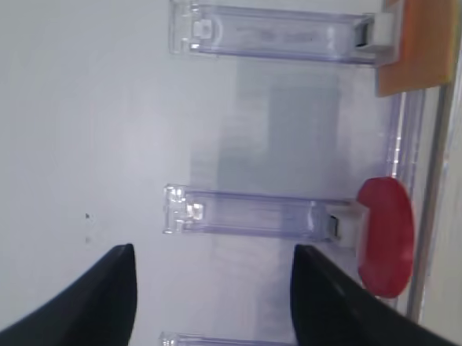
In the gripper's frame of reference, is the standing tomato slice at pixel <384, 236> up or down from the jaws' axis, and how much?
The gripper's vertical error to the standing tomato slice at pixel <384, 236>, expressed in its own frame, is 56mm down.
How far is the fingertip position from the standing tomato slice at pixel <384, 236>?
Around 162mm to the standing tomato slice at pixel <384, 236>.
